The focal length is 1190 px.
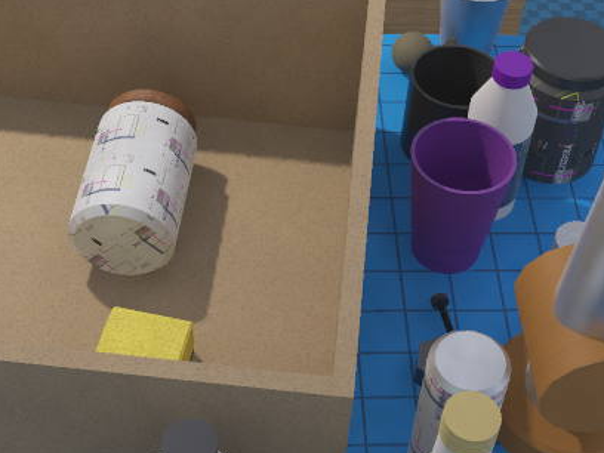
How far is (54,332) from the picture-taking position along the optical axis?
2.999ft

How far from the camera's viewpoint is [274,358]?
35.71 inches

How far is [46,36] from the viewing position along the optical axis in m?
1.02

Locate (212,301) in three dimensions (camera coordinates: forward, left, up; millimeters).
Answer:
(940, 70, -59)

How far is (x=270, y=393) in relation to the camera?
0.69 meters

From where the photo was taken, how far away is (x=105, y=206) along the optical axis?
892mm

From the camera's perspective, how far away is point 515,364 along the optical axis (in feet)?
2.87

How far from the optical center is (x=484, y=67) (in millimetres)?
1035

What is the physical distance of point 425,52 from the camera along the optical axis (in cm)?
102.5

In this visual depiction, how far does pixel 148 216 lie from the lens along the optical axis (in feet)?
2.94
